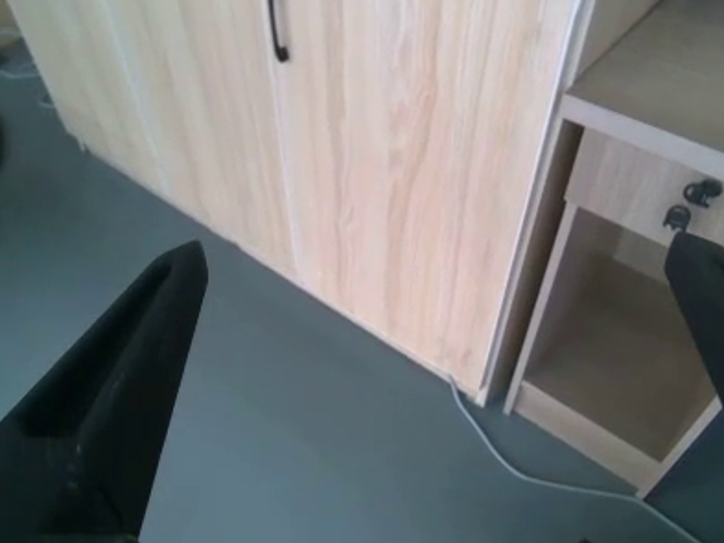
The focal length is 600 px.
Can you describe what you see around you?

I'm looking down at a grey floor with a large, light wood-grain cabinet running along it. To the right is a smaller wooden unit with a drawer above an open compartment, and a pale cable trails across the floor nearby. The dark fingers of my gripper show at the left and right edges of the view.

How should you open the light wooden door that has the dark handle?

Grip the dark handle securely and pull gently, keeping the space in front of the door clear.

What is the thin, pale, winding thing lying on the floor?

It looks like a cable or cord.

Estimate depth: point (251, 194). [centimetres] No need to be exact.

Approx. 112 cm.

